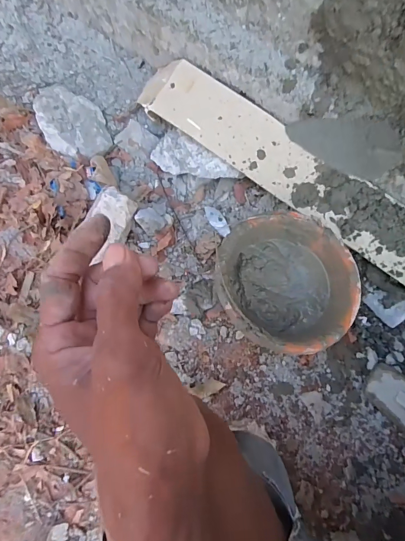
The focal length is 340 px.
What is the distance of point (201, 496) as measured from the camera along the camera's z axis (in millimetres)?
197

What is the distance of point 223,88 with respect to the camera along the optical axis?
0.761 metres

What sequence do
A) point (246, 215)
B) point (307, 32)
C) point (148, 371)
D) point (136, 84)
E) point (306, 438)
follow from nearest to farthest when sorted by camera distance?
1. point (148, 371)
2. point (307, 32)
3. point (306, 438)
4. point (246, 215)
5. point (136, 84)

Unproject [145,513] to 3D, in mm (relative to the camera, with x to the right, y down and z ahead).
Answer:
(-27, 117, 164)

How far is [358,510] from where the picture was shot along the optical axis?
61.0cm

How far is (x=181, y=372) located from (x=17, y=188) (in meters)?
0.621

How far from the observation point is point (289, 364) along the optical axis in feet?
2.332

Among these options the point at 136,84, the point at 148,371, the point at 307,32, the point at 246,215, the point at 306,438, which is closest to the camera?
the point at 148,371

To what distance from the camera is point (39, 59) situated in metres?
0.987

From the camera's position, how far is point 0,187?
2.852ft

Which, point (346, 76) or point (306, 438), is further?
point (306, 438)

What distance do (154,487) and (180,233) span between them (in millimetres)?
705

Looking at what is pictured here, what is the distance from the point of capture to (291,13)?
22.48 inches

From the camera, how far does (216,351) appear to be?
0.721 metres

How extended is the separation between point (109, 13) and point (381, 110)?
2.426ft

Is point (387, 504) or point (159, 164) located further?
point (159, 164)

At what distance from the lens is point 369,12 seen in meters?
0.484

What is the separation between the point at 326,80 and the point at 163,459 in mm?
678

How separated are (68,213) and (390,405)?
820mm

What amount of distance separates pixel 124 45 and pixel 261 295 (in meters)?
0.832

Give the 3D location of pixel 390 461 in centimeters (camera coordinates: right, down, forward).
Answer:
(36.4, 36.7, 65.6)

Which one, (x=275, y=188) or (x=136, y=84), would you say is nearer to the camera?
(x=275, y=188)

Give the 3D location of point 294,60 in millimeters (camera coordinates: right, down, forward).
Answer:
(175, -399, 648)
